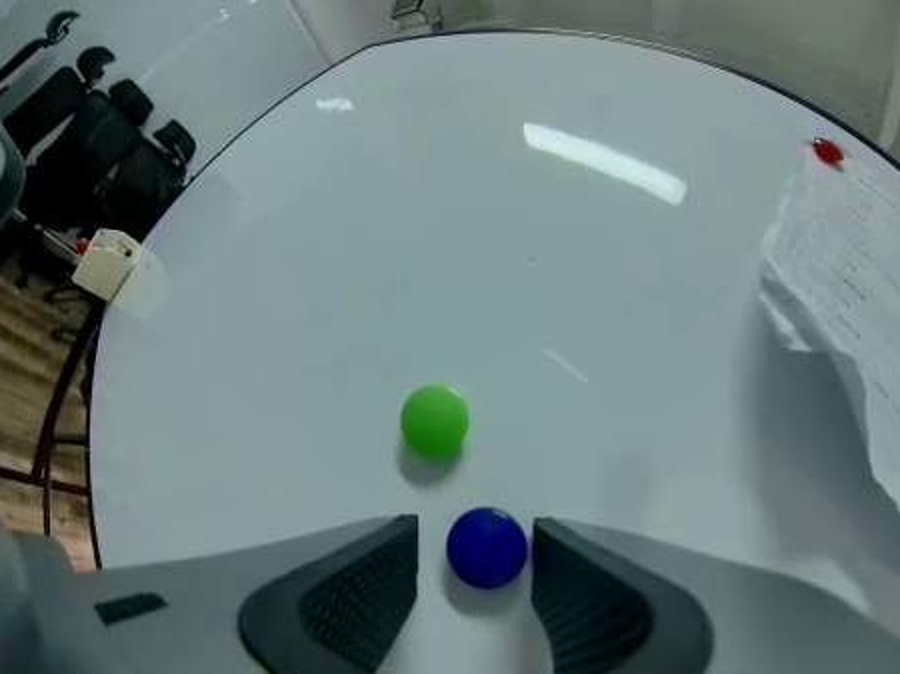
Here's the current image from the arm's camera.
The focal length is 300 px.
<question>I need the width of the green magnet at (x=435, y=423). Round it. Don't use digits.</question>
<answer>Three centimetres</answer>
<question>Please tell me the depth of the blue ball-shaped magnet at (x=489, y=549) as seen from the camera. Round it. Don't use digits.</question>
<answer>Nine centimetres</answer>
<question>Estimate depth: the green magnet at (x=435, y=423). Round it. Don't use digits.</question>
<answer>Twelve centimetres</answer>
